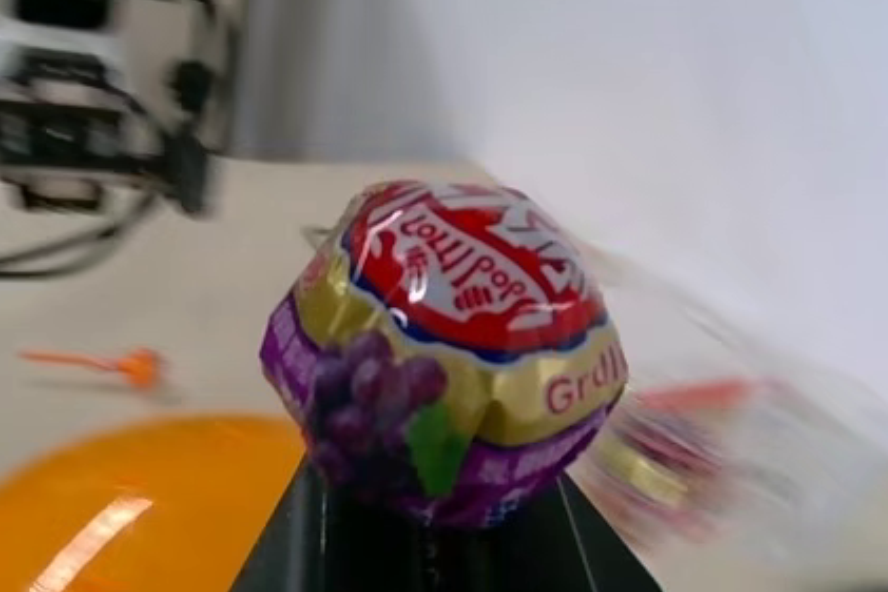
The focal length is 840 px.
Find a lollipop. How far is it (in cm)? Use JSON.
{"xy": [441, 357], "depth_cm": 6.2}
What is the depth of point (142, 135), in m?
0.329
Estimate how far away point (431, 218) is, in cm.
6.9
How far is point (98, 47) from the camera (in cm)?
32.2
